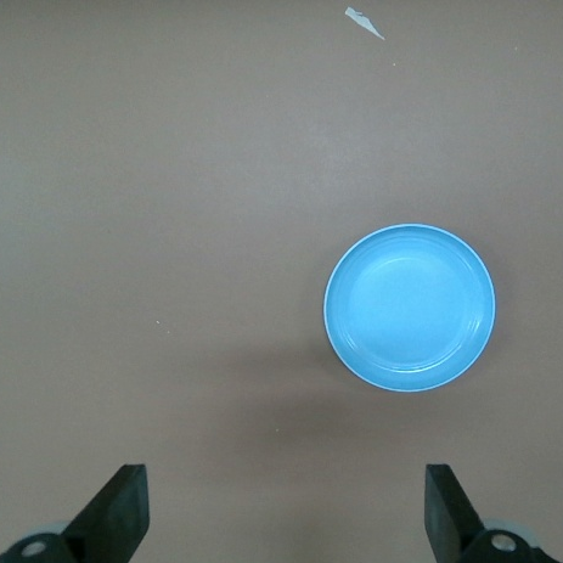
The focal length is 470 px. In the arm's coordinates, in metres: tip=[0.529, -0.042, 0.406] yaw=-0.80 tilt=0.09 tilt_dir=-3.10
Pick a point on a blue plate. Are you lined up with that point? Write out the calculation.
Blue plate: pixel (409, 297)
Spot straight below the gripper: (329, 298)
Offset right in the image ≈ 0.095 m
Offset up in the image ≈ -0.001 m
Image right, in the arm's axes = (cos(yaw), sin(yaw)) = (cos(-0.80), sin(-0.80)) = (0.697, -0.717)
Image up, in the arm's axes = (-sin(yaw), cos(yaw)) = (0.717, 0.697)
Move = offset right * image right + offset up * image up = 0.095 * (0.697, -0.717) + (-0.001) * (0.717, 0.697) = (0.065, -0.069) m
Target = tip + move = (0.529, -0.042) + (0.065, -0.069) = (0.594, -0.111) m
Distance to move = sqrt(0.065^2 + (-0.069)^2) = 0.095 m
Lined up (within 0.02 m)? 0.095 >= 0.02, so no
